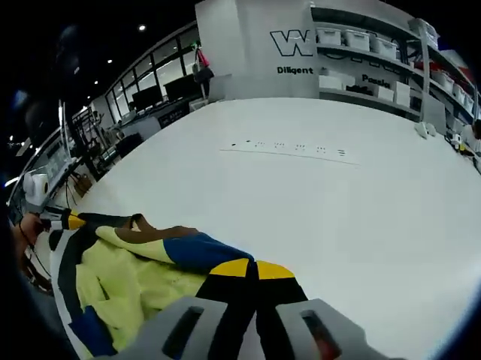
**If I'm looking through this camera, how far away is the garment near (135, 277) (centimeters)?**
10.7 centimeters

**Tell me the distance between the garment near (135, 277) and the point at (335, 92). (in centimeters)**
198.9 centimeters

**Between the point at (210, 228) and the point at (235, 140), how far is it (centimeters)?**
24.8 centimeters

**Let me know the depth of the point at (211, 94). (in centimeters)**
199.5 centimeters

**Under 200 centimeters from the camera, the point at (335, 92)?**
yes

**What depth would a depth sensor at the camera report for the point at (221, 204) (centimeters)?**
21.4 centimeters

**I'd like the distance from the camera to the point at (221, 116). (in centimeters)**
58.2 centimeters

